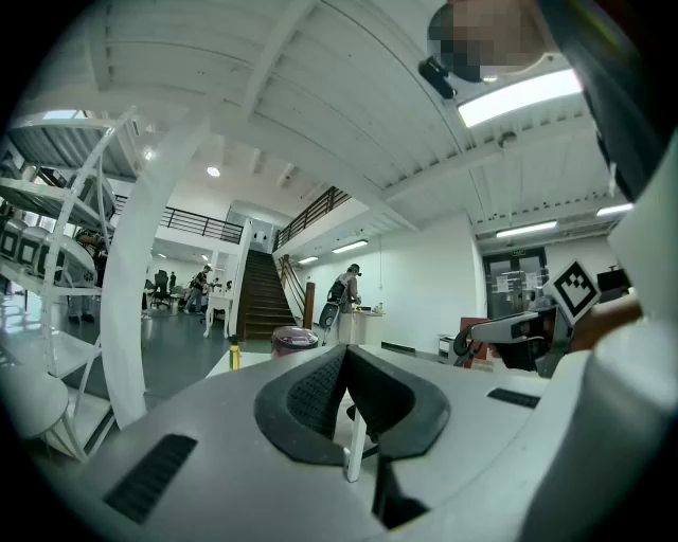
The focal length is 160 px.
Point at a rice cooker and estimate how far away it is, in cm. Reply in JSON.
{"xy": [295, 340], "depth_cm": 76.3}
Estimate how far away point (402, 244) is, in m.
3.34
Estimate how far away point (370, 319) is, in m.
2.52
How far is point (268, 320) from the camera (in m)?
3.31
